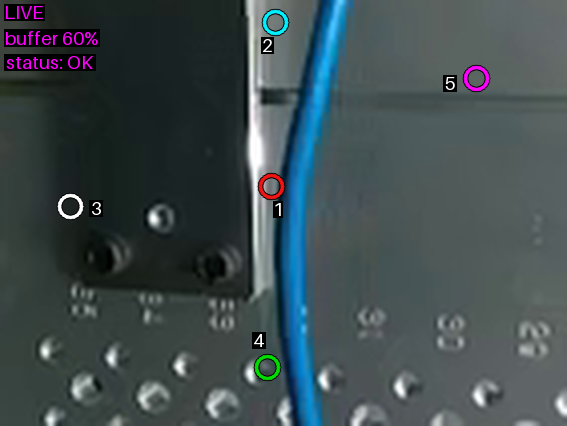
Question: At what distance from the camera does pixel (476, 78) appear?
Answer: 27.7 cm.

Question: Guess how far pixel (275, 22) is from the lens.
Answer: Estimated at 29.1 cm.

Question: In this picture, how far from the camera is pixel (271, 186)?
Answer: It's roughly 29.9 cm from the lens.

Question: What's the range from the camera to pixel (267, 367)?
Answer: 31.1 cm, roughly.

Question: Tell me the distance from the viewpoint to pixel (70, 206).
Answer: Its depth is about 31.7 cm.

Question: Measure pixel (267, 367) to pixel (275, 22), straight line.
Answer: That's roughly 8.7 cm.

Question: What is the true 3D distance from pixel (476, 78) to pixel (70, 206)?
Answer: Estimated: 11.1 cm.

